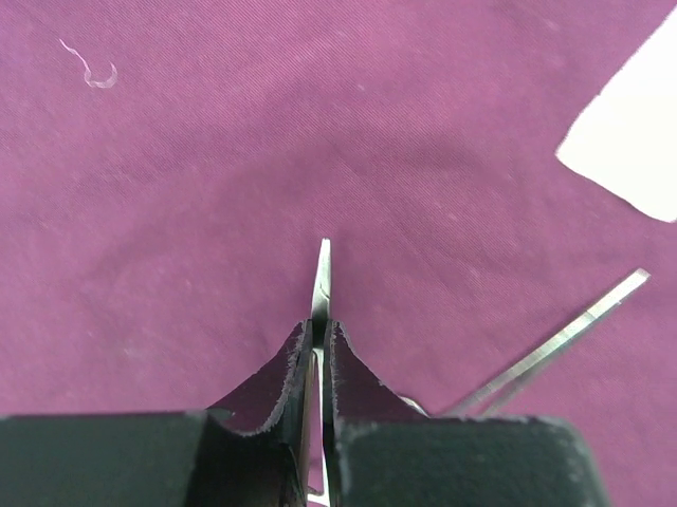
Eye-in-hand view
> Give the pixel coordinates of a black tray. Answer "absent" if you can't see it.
absent
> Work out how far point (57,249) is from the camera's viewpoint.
15.5 centimetres
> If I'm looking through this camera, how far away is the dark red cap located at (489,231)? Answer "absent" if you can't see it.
absent
